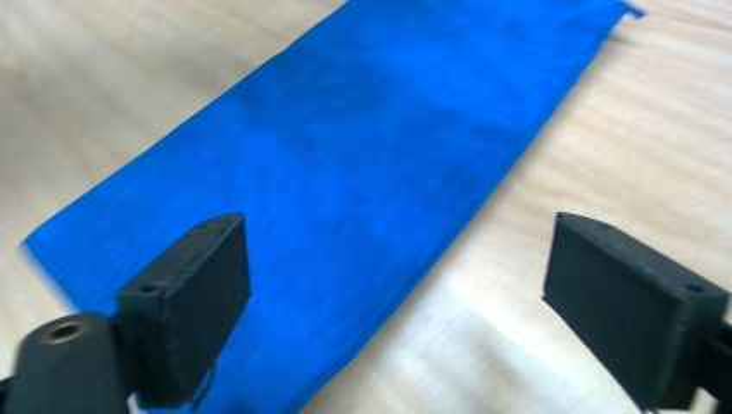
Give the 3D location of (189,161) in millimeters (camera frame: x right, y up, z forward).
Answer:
(-90, 24, 192)

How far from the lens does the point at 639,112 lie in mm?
186

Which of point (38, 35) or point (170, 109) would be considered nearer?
point (170, 109)

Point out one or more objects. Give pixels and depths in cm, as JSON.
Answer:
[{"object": "blue cloth", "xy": [363, 163], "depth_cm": 18.5}]

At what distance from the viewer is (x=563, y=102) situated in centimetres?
19.5

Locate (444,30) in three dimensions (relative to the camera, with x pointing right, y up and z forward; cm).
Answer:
(4.9, 10.8, 22.6)

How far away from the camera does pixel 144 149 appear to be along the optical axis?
212mm

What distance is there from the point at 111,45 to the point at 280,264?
0.236 metres

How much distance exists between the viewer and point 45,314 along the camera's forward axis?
166 millimetres

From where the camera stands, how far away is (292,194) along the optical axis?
17.6 cm

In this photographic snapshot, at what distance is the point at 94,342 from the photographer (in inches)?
2.25

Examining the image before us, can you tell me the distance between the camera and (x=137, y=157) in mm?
193

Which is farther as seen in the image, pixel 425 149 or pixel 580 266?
pixel 425 149

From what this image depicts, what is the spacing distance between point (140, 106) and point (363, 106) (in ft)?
0.465

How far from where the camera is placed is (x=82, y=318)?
0.206ft

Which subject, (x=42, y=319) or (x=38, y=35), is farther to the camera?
(x=38, y=35)

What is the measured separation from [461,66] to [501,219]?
0.096m

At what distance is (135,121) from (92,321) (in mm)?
202
